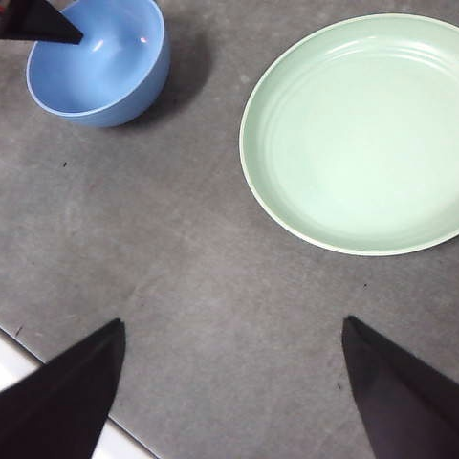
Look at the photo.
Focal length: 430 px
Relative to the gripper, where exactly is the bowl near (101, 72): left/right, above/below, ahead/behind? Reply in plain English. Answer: The bowl is 13.1 centimeters left, 6.1 centimeters up and 35.5 centimeters forward.
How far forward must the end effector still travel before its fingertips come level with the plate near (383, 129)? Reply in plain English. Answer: Close to 23.9 centimeters.
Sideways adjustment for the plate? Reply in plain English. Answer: Estimate: 11.7 centimeters right.
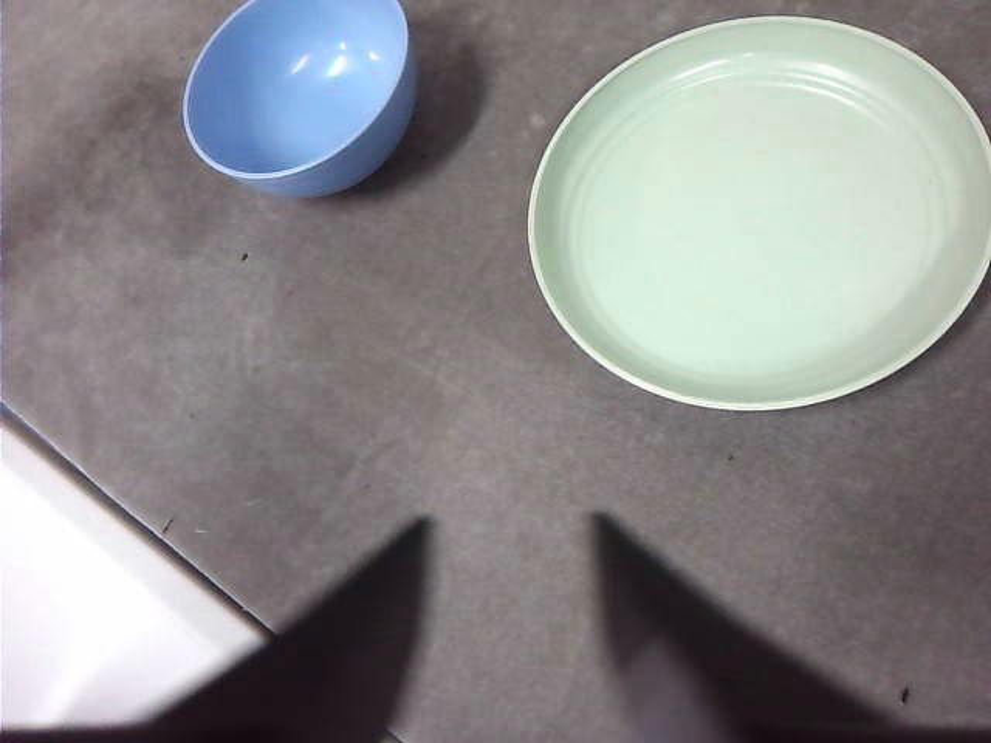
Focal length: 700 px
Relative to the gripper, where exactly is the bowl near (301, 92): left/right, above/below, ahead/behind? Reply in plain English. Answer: The bowl near (301, 92) is 12.7 centimeters left, 7.5 centimeters up and 36.1 centimeters forward.
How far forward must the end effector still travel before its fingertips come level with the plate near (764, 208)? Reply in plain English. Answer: Close to 23.5 centimeters.
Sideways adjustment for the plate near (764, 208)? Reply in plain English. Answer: Estimate: 12.2 centimeters right.
